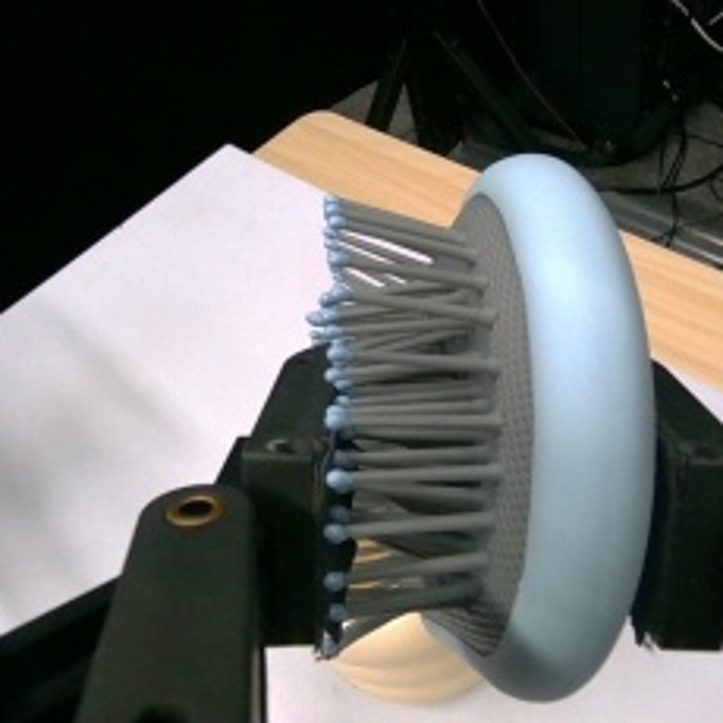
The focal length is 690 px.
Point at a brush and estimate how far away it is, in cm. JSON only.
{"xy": [476, 322], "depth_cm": 8.6}
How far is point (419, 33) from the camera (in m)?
1.417
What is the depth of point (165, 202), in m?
0.589
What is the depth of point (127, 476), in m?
0.422
